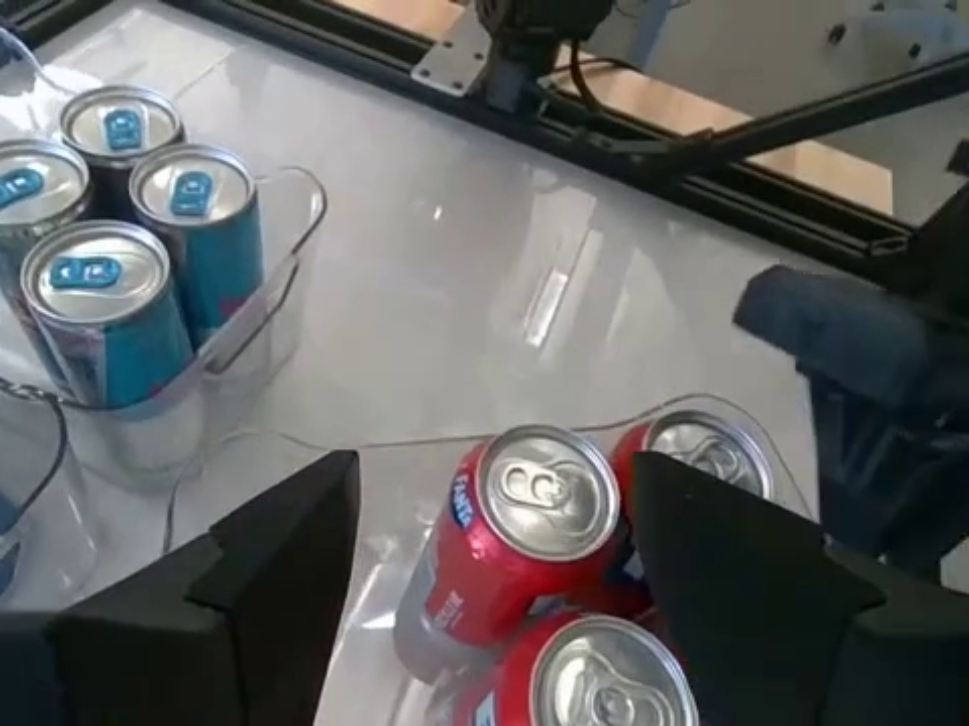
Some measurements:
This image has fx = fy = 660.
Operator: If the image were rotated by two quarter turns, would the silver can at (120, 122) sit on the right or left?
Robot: right
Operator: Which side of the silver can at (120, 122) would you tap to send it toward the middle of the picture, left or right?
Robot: left
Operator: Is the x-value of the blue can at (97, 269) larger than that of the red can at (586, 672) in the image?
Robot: no
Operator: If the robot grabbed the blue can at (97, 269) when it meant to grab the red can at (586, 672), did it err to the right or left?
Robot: left
